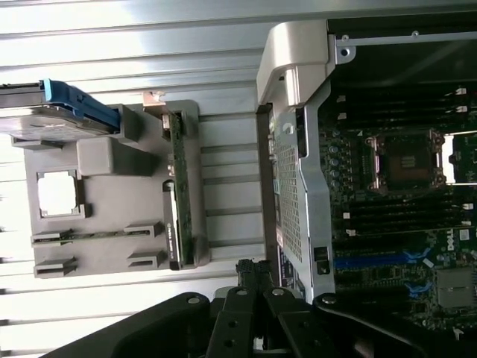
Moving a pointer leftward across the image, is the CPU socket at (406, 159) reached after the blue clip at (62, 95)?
no

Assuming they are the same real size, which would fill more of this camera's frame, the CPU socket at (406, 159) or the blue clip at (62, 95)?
the blue clip

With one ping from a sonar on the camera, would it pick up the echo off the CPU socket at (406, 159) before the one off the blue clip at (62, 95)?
no

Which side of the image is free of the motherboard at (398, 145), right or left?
left

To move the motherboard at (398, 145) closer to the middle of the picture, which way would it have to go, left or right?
left

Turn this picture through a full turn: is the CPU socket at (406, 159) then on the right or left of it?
right

